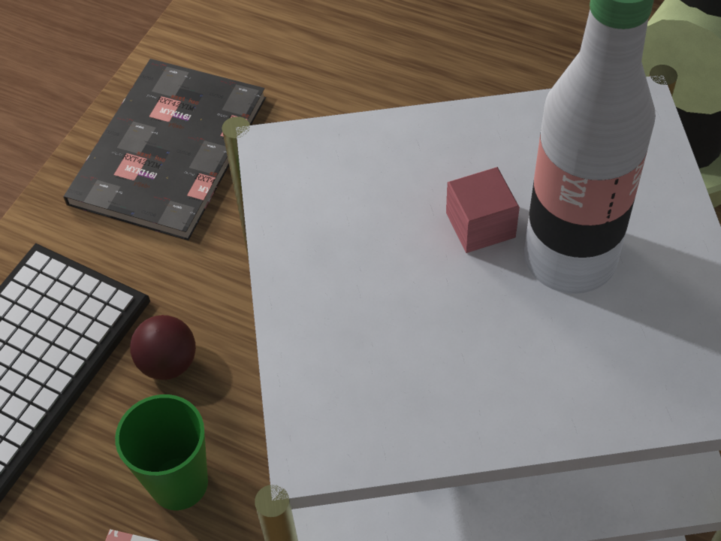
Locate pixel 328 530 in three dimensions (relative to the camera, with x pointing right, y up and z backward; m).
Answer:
(-0.022, -0.177, -0.806)

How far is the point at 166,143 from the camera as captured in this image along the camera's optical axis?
1.184m

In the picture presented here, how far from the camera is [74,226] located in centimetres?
114.9

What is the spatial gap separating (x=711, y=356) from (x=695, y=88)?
0.363m

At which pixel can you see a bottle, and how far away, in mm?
(592, 152), 630 mm

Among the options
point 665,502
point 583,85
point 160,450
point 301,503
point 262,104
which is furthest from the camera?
point 262,104

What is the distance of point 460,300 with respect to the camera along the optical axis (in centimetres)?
74.3

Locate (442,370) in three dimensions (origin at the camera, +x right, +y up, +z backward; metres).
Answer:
(0.050, -0.060, -0.716)

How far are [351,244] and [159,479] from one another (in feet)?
0.883

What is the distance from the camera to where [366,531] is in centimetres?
80.5

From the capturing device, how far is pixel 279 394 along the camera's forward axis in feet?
2.332

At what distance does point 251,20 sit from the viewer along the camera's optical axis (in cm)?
129.7

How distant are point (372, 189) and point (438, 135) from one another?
65mm

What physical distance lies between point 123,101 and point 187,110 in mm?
69

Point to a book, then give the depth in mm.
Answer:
[164, 149], 1179 mm

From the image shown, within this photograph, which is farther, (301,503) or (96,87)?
(96,87)

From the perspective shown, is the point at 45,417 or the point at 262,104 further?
the point at 262,104

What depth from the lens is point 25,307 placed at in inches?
42.58

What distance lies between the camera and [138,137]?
1.189 m
